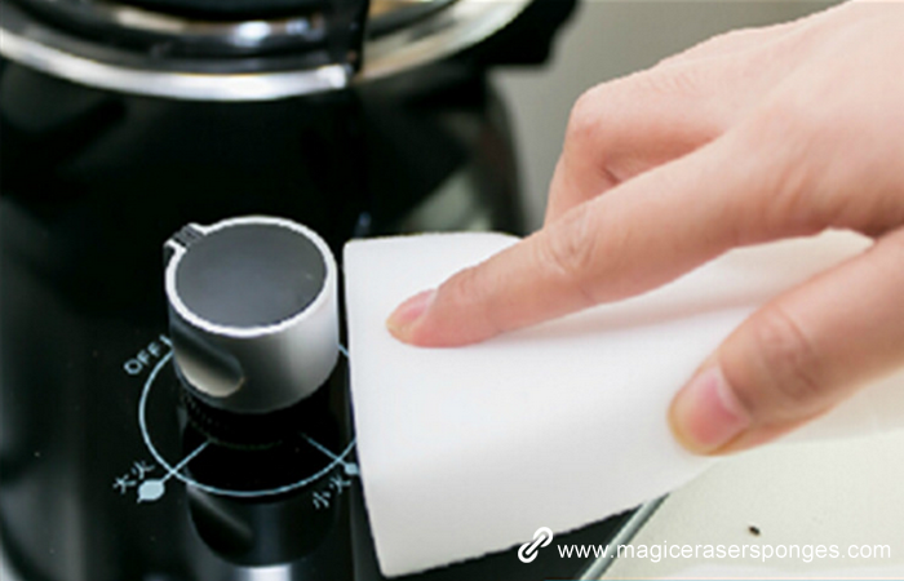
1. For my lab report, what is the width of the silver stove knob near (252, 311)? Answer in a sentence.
The silver stove knob near (252, 311) is roughly 35 millimetres across.
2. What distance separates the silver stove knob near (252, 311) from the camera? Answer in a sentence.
Seen from the camera, the silver stove knob near (252, 311) lies at a depth of 320 millimetres.
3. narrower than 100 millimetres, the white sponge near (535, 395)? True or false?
true
